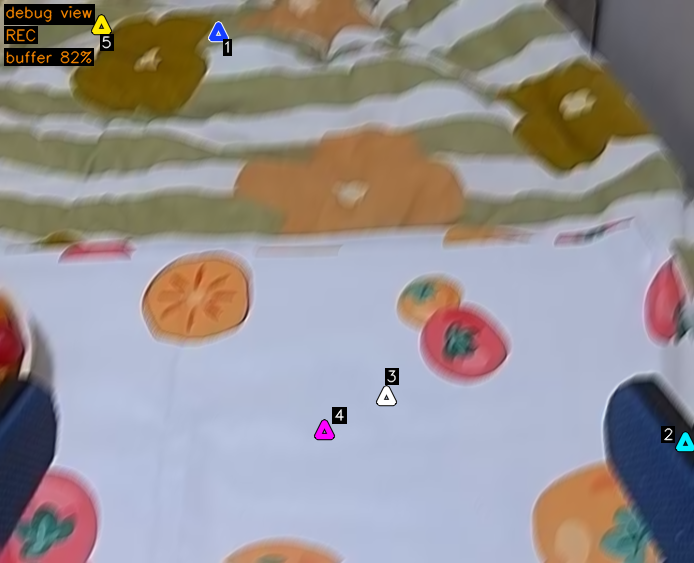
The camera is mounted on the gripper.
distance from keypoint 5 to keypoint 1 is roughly 279 millimetres
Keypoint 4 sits 405 millimetres from the camera.
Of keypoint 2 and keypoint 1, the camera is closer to keypoint 2.
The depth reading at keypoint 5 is 1095 millimetres.
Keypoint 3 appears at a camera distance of 422 millimetres.
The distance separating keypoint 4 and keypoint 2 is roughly 327 millimetres.
